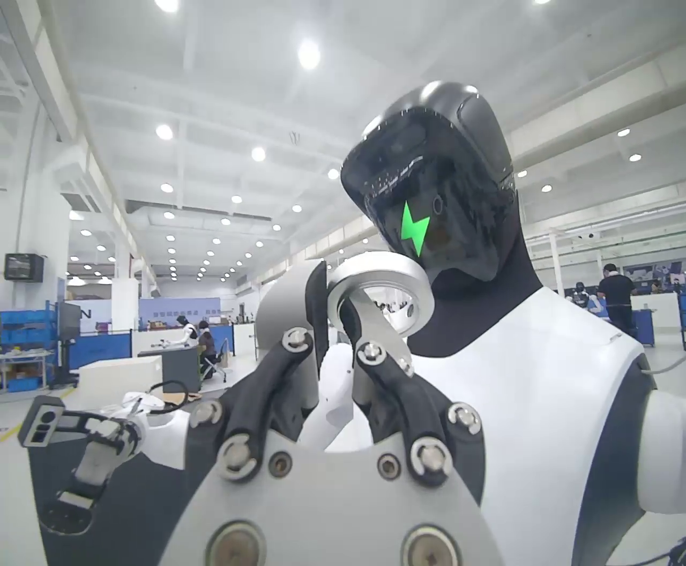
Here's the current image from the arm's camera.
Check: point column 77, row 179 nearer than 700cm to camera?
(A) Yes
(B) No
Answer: A
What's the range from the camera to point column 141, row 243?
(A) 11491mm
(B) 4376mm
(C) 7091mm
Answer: C
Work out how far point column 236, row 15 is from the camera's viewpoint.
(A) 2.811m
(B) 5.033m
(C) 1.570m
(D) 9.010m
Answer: A
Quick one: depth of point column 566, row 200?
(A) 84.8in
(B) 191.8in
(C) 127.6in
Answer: B
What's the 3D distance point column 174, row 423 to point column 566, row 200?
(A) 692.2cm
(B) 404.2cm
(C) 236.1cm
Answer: A
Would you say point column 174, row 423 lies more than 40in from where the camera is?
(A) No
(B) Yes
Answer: A
